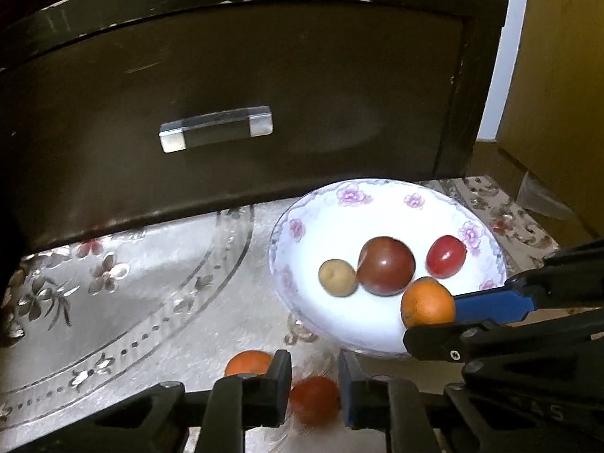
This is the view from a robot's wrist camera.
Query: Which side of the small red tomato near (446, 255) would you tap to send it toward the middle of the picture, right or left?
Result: Right.
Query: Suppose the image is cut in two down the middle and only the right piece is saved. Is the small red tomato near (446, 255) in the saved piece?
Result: Yes.
